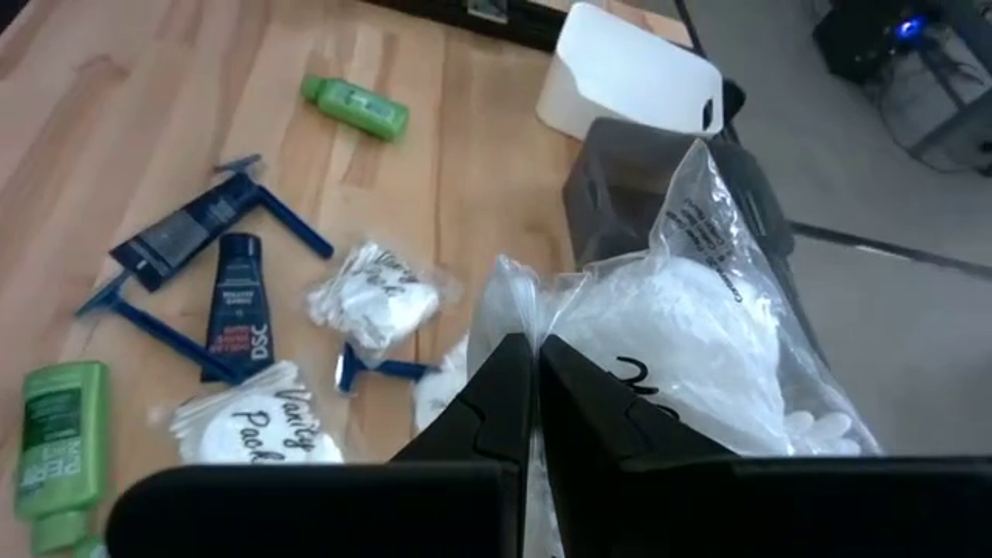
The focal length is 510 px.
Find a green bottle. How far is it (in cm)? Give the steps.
Position in the image: (346, 101)
Edge pixels: (302, 84), (405, 127)
Size in the image = √((405 - 302)² + (127 - 84)²) = 112 px
Physical size ≈ 10.4 cm
Distance = focal length · physical size / size in the image = 510 · 10.4 / 112 = 47.4 cm
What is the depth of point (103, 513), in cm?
27.8
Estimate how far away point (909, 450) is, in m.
1.634
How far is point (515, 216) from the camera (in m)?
0.486
